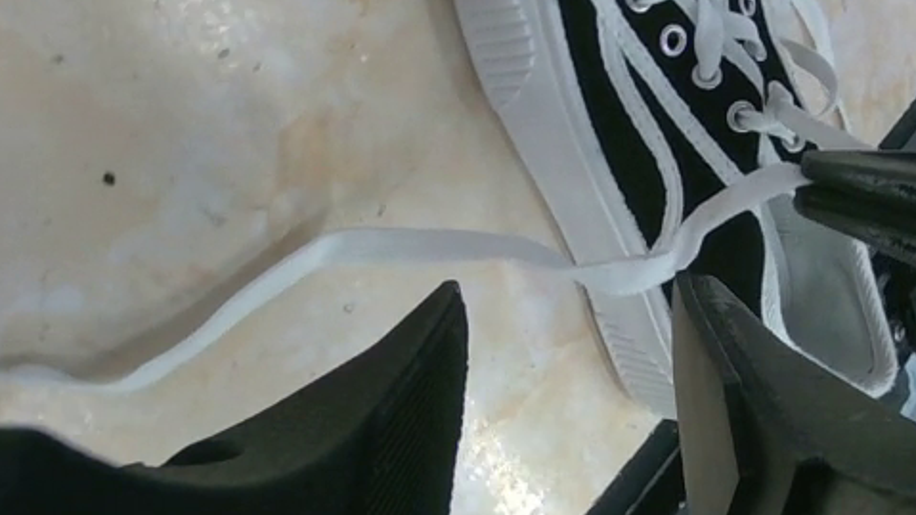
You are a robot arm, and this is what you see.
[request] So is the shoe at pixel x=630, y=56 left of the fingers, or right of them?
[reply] Right.
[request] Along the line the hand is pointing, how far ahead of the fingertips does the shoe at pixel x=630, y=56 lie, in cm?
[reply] 9.7 cm.
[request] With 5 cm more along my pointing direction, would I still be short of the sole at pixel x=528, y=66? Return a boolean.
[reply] True
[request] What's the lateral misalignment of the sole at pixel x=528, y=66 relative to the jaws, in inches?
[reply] 0.6 in left.
